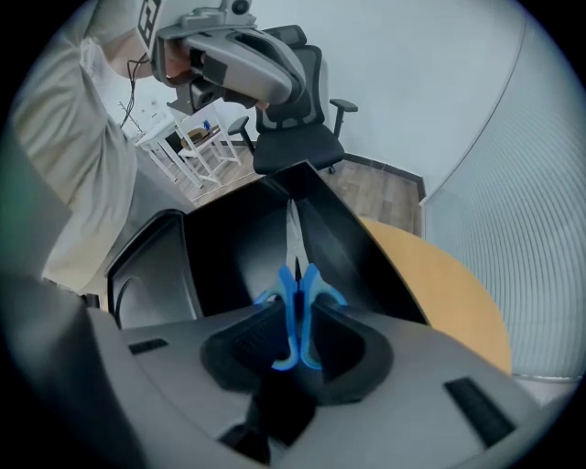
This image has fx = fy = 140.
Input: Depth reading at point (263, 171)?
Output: Roughly 0.653 m.
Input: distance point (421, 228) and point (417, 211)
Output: Roughly 0.156 m.
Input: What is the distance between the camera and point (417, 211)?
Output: Roughly 0.897 m.
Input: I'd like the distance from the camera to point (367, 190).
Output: Roughly 1.018 m.
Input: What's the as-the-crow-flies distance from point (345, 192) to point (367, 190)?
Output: Roughly 0.190 m.
